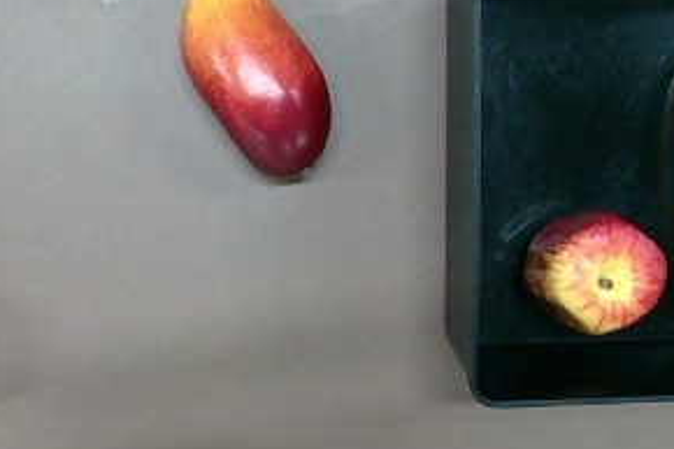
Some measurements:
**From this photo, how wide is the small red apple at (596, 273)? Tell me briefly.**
Approximately 7.3 centimetres.

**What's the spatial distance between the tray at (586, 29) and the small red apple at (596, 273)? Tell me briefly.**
~15.3 centimetres

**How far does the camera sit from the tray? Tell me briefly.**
53.8 centimetres or so.

